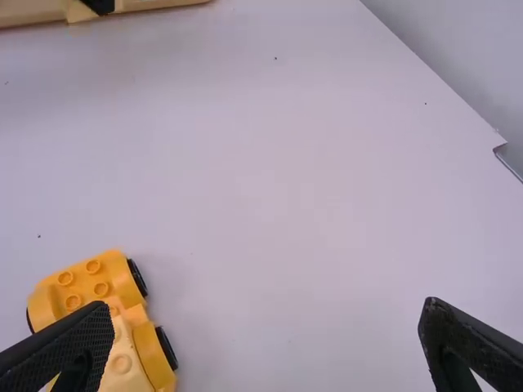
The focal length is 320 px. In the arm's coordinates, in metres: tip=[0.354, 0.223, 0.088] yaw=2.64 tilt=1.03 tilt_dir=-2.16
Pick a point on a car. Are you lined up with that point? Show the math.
Car: at (88, 286)
Spot straight below the gripper: (239, 363)
Error right in the picture ≈ -0.093 m
Error up in the picture ≈ 0.039 m
Picture right, in the arm's axes = (cos(yaw), sin(yaw)) = (cos(2.64), sin(2.64)) = (-0.877, 0.481)
Picture up, in the arm's axes = (-sin(yaw), cos(yaw)) = (-0.481, -0.877)
Move = error right × picture right + error up × picture up = -0.093 × (-0.877, 0.481) + 0.039 × (-0.481, -0.877) = (0.063, -0.079) m
New position = tip + move = (0.354, 0.223) + (0.063, -0.079) = (0.417, 0.144) m
Length of the move = √(0.063² + (-0.079)²) = 0.101 m
Lined up (within 0.02 m)? 0.101 ≥ 0.02, so no
